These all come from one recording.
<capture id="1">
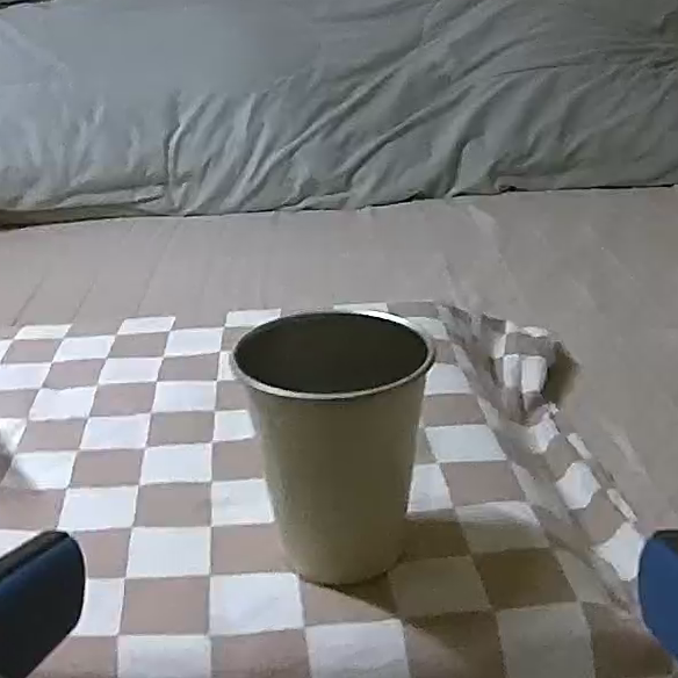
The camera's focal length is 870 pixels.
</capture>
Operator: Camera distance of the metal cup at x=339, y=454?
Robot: 33.4 cm
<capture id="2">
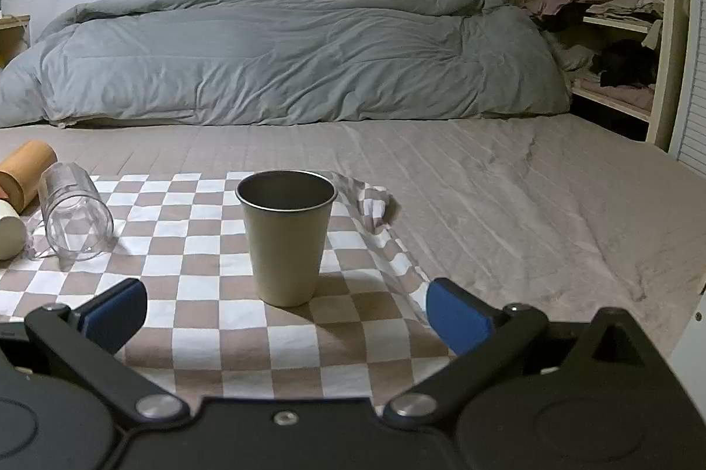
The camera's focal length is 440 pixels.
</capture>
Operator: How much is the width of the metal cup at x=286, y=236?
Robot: 6.6 cm
